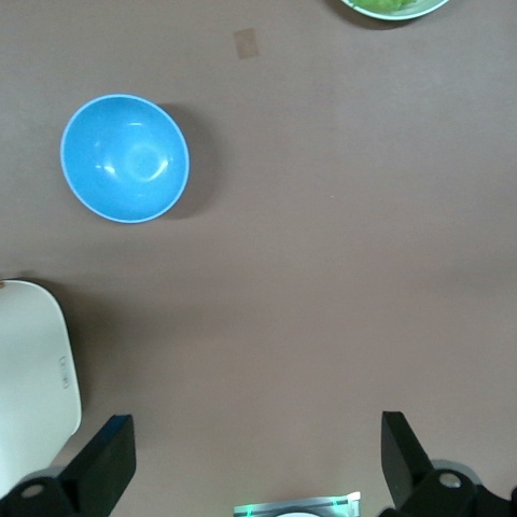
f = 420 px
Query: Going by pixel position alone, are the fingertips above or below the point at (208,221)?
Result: below
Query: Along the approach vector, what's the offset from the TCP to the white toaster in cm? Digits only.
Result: 25.0
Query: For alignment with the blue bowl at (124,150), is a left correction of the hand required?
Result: yes
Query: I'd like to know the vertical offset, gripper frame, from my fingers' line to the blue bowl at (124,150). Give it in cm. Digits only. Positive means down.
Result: -16.4
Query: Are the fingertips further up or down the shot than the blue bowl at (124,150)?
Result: down
